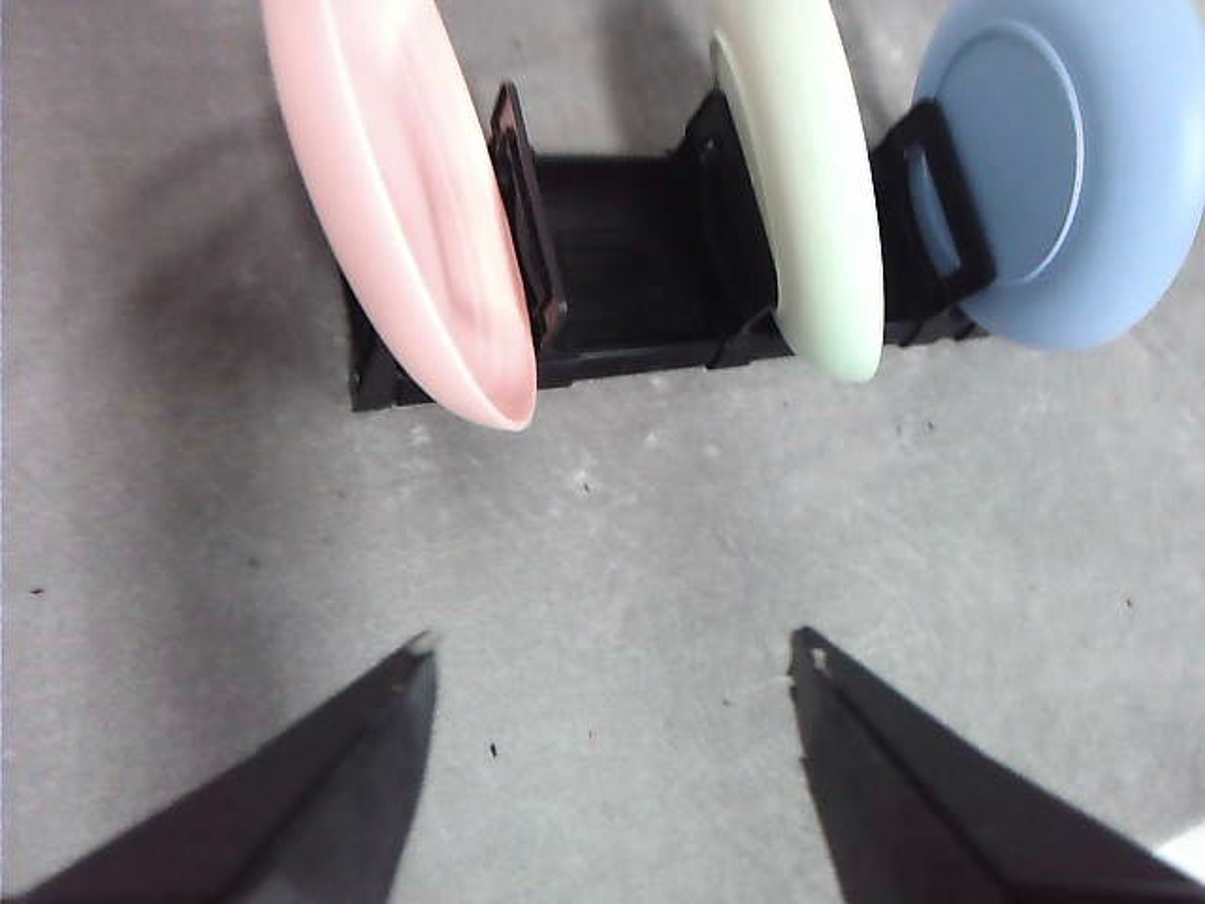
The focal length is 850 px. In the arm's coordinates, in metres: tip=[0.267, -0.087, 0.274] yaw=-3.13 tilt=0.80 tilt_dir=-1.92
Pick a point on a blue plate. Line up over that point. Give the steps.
Blue plate: pixel (1074, 98)
Going straight down, the gripper lands at: (408, 745)
Error right in the image ≈ 0.233 m
Error up in the image ≈ 0.250 m
Image right, in the arm's axes = (cos(yaw), sin(yaw)) = (cos(-3.13), sin(-3.13)) = (-1.000, -0.012)
Image up, in the arm's axes = (-sin(yaw), cos(yaw)) = (0.012, -1.000)
Move = error right × image right + error up × image up = 0.233 × (-1.000, -0.012) + 0.250 × (0.012, -1.000) = (-0.230, -0.253) m
Goal = tip + move = (0.267, -0.087) + (-0.230, -0.253) = (0.037, -0.340) m
Distance to move = √((-0.230)² + (-0.253)²) = 0.342 m
Lined up already (within 0.02 m)? 0.342 ≥ 0.02, so no
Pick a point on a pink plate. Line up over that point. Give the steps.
Pink plate: pixel (417, 277)
Going straight down, the gripper lands at: (408, 745)
Error right in the image ≈ -0.027 m
Error up in the image ≈ 0.110 m
Image right, in the arm's axes = (cos(yaw), sin(yaw)) = (cos(-3.13), sin(-3.13)) = (-1.000, -0.012)
Image up, in the arm's axes = (-sin(yaw), cos(yaw)) = (0.012, -1.000)
Move = error right × image right + error up × image up = -0.027 × (-1.000, -0.012) + 0.110 × (0.012, -1.000) = (0.028, -0.110) m
Goal = tip + move = (0.267, -0.087) + (0.028, -0.110) = (0.295, -0.197) m
Distance to move = √(0.028² + (-0.110)²) = 0.114 m
Lined up already (within 0.02 m)? 0.114 ≥ 0.02, so no
